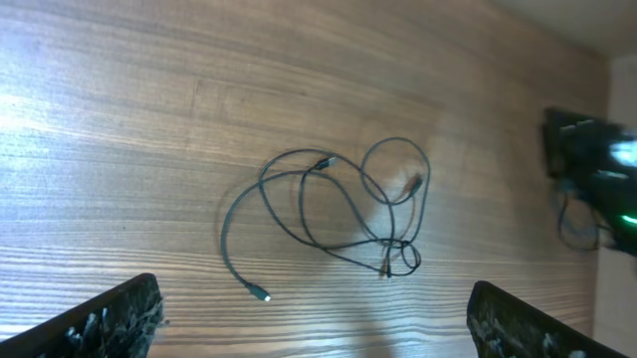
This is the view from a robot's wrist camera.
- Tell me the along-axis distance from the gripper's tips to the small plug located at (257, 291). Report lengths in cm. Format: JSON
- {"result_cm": 25.6}
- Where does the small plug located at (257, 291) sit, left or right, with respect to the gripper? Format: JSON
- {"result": "left"}
